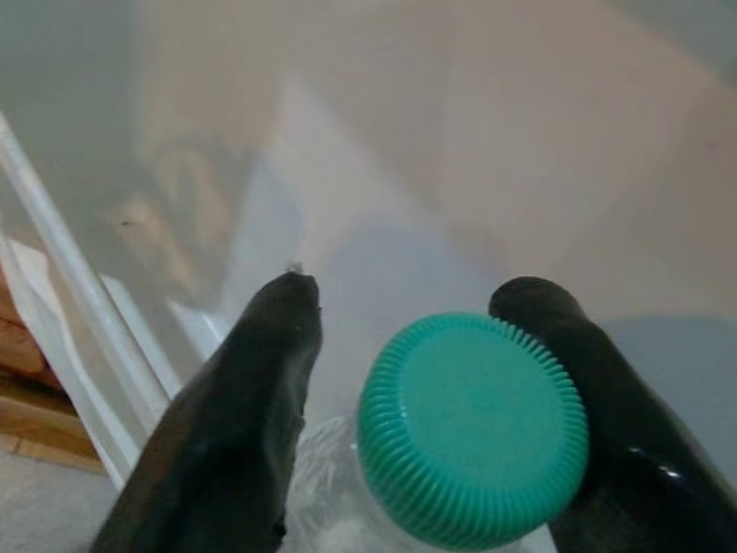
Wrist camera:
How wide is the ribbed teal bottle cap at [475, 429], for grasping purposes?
3 centimetres or so.

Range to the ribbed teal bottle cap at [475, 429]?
Close to 6 centimetres.

